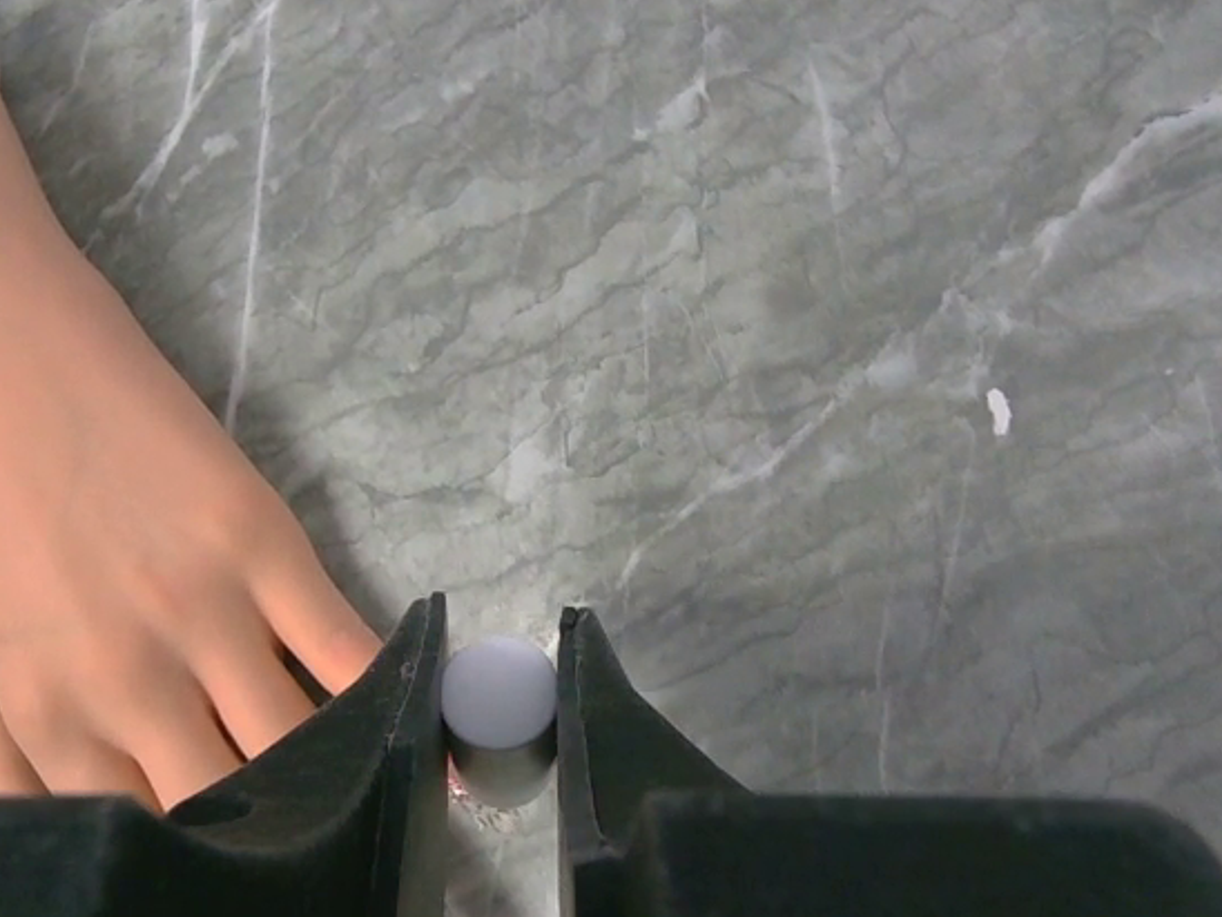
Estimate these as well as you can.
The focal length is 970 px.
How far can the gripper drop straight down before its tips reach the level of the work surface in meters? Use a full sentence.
To bring its tips level with the work surface, the hand must descend 0.041 metres.
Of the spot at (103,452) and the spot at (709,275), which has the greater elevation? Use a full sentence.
The one that's higher is the spot at (103,452).
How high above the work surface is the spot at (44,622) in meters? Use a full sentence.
Measured up from the work surface, the spot at (44,622) is at 0.035 metres.
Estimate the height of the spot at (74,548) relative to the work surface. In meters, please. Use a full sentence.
Measured up from the work surface, the spot at (74,548) is at 0.035 metres.
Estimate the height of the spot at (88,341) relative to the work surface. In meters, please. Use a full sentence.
Measured up from the work surface, the spot at (88,341) is at 0.028 metres.
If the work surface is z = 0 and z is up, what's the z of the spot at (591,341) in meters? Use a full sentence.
The spot at (591,341) is 0.000 metres above the work surface.
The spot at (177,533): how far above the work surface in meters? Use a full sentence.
Measured up from the work surface, the spot at (177,533) is at 0.028 metres.
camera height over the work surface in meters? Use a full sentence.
The camera is 0.183 metres above the work surface.
